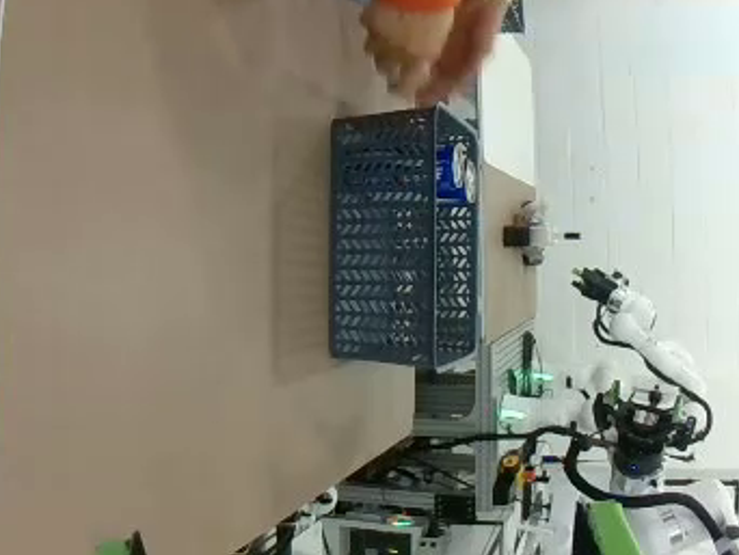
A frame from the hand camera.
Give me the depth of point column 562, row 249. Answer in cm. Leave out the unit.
417.3

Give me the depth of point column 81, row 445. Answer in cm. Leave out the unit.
48.4

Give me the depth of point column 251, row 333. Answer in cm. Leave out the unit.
70.9

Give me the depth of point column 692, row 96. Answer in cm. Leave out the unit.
398.0

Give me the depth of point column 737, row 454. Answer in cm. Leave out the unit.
389.1

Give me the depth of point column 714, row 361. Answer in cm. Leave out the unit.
394.4

